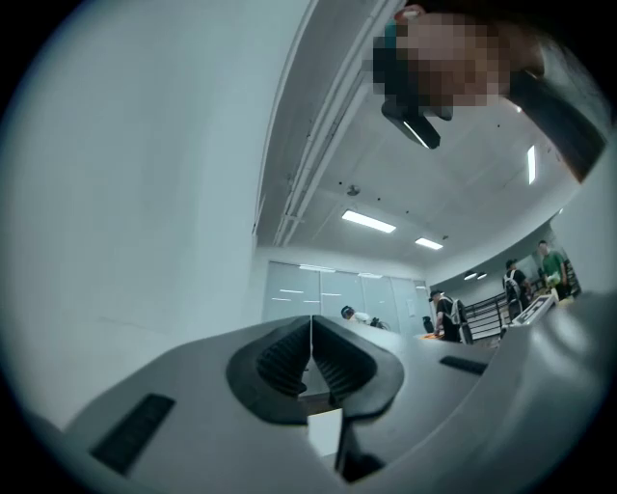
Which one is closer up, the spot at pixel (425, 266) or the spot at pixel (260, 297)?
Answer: The spot at pixel (260, 297) is closer to the camera.
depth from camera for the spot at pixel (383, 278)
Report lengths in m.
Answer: Estimated at 3.44m.
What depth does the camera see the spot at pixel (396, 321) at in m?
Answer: Depth: 2.98m.
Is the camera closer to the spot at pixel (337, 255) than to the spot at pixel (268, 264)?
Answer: no
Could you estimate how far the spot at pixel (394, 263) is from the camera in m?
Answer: Maybe 3.87m.
